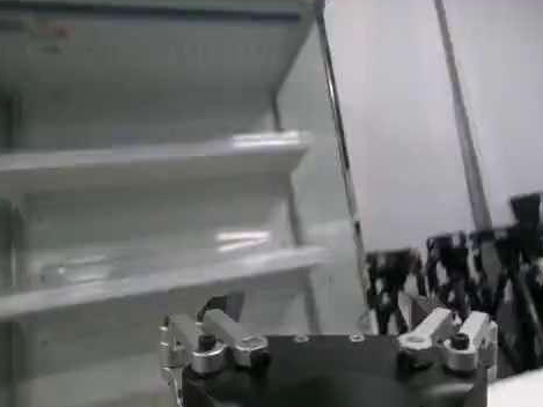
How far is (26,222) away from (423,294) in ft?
4.115

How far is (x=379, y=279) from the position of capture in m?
1.295

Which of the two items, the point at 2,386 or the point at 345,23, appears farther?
the point at 345,23

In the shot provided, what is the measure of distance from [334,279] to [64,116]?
3.492 ft

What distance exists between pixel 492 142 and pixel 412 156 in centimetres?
53.0

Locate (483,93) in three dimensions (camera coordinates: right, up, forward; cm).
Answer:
(117.7, 61.4, 203.9)

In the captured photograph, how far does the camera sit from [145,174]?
118.7cm

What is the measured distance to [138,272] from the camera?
4.303ft

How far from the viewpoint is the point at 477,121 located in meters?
2.003

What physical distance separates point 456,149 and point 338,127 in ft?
4.044

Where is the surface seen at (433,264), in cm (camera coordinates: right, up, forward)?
(55.6, -20.8, 127.0)

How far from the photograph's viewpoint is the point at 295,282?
54.88 inches

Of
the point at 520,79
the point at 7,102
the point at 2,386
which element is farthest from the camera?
the point at 520,79

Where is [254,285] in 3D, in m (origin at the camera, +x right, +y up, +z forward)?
(-0.059, -0.290, 1.365)

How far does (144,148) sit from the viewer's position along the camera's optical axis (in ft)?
3.396

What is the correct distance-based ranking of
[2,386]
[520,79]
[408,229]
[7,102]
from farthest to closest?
1. [520,79]
2. [408,229]
3. [7,102]
4. [2,386]

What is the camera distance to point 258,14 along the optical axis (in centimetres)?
109.3

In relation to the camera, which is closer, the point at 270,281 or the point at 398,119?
the point at 270,281

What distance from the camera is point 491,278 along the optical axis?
151.3cm

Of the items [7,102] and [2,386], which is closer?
[2,386]

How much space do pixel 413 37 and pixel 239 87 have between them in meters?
1.109

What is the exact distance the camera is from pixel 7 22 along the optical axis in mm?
982

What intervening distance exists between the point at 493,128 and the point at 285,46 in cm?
140.9
